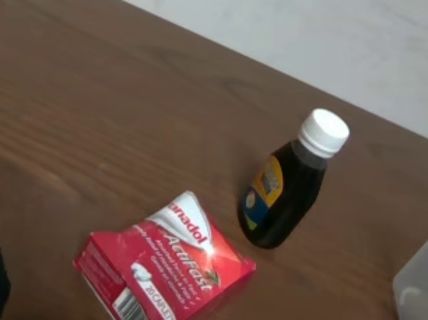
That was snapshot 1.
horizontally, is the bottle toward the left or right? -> right
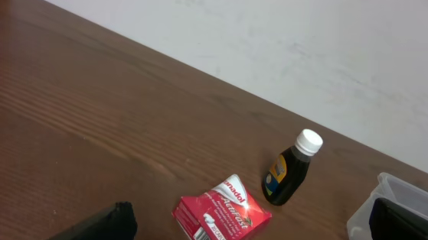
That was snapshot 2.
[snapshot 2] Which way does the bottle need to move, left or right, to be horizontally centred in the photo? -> left
